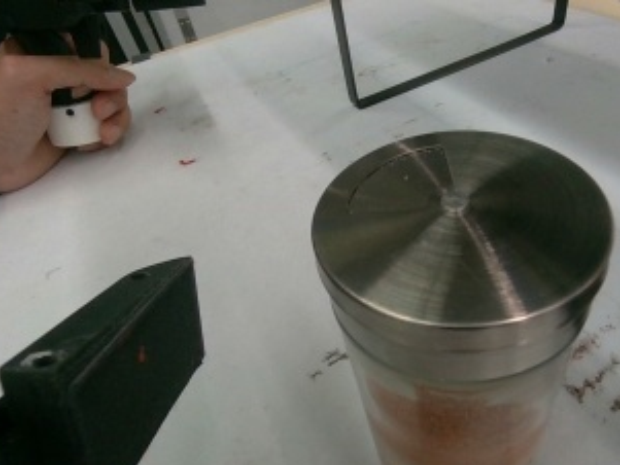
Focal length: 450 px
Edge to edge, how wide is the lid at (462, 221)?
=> The lid at (462, 221): about 4.4 cm.
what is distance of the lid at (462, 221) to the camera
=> Somewhere near 7.2 cm.
